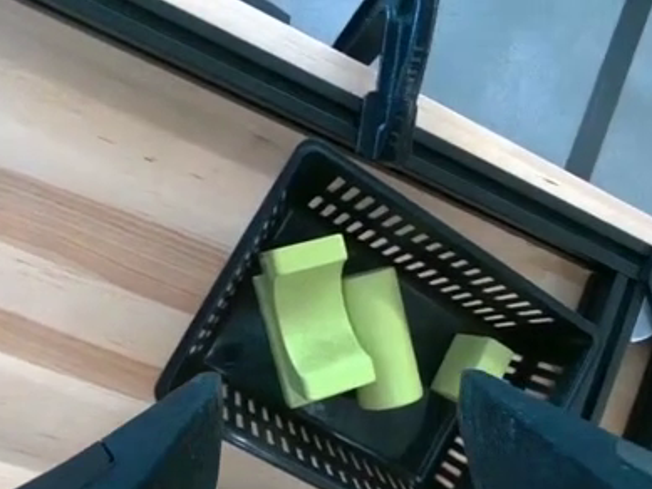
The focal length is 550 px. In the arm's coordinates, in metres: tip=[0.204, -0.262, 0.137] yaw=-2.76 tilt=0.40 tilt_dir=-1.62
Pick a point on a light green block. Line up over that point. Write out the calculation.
Light green block: pixel (372, 288)
Where the gripper would land: (261, 342)
Offset right in the picture ≈ 0.045 m
Offset up in the picture ≈ 0.024 m
Picture right, in the arm's axes = (cos(yaw), sin(yaw)) = (cos(-2.76), sin(-2.76)) = (-0.928, -0.372)
Picture up, in the arm's axes = (-sin(yaw), cos(yaw)) = (0.372, -0.928)
Move = offset right × picture right + offset up × picture up = 0.045 × (-0.928, -0.372) + 0.024 × (0.372, -0.928) = (-0.033, -0.039) m
Target = tip + move = (0.204, -0.262) + (-0.033, -0.039) = (0.171, -0.301) m
Length of the move = √((-0.033)² + (-0.039)²) = 0.051 m
Lined up to begin with (within 0.02 m)? 0.051 ≥ 0.02, so no
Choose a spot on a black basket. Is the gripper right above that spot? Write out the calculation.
Black basket: pixel (379, 458)
Where the gripper would land: (261, 342)
Offset right in the picture ≈ 0.059 m
Offset up in the picture ≈ -0.057 m
Picture right, in the arm's axes = (cos(yaw), sin(yaw)) = (cos(-2.76), sin(-2.76)) = (-0.928, -0.372)
Picture up, in the arm's axes = (-sin(yaw), cos(yaw)) = (0.372, -0.928)
Move = offset right × picture right + offset up × picture up = 0.059 × (-0.928, -0.372) + (-0.057) × (0.372, -0.928) = (-0.076, 0.031) m
Target = tip + move = (0.204, -0.262) + (-0.076, 0.031) = (0.128, -0.231) m
Length of the move = √((-0.076)² + 0.031²) = 0.082 m
Lined up (within 0.02 m)? 0.082 ≥ 0.02, so no
